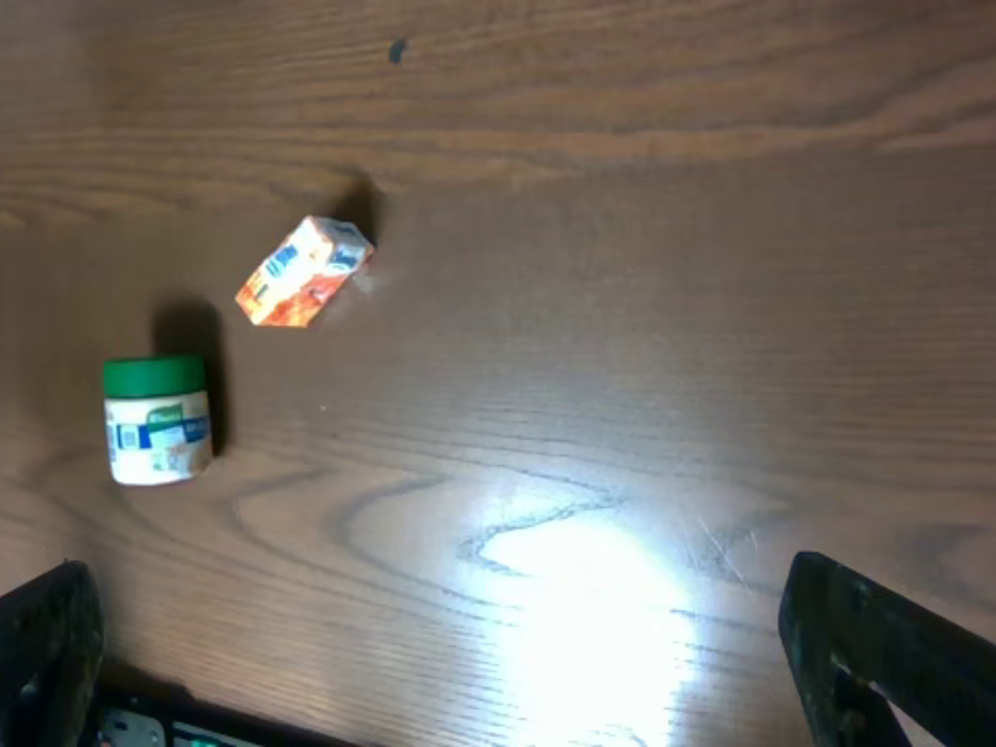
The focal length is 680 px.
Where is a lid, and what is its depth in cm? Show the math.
Pixel: (137, 376)
Opposite edges: (104, 380), (203, 374)
Size in pixels = √((203 - 104)² + (380 - 374)²) = 99 px
Actual size ≈ 6.4 cm
Distance from the camera = focal length · actual size / size in pixels = 680 · 6.4 / 99 = 44.0 cm
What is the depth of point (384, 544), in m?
0.450
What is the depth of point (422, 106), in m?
0.406
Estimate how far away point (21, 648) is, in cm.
7.8
